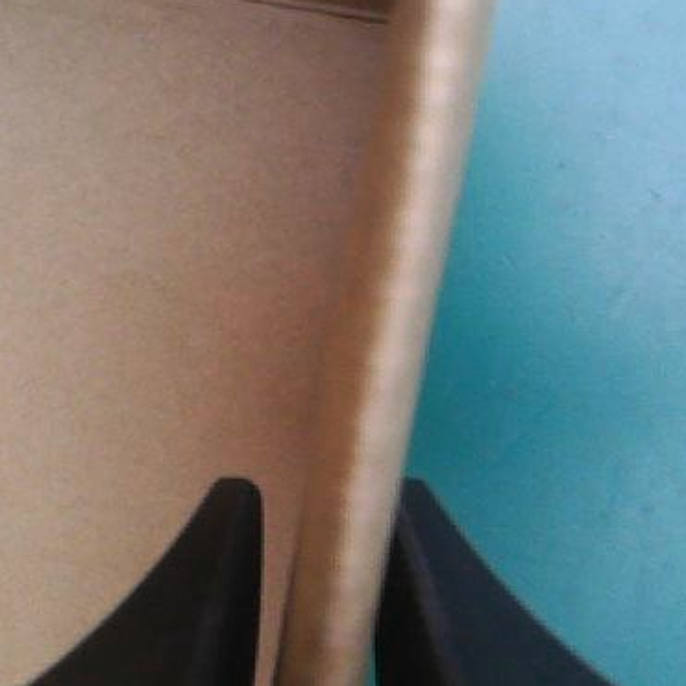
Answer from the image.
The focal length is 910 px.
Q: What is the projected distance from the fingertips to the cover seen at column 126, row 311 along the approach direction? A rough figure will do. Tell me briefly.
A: Roughly 41 mm.
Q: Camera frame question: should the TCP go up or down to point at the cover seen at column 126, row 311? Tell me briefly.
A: Direction: up.
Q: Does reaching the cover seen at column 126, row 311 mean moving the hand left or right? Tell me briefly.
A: Left, that's it.
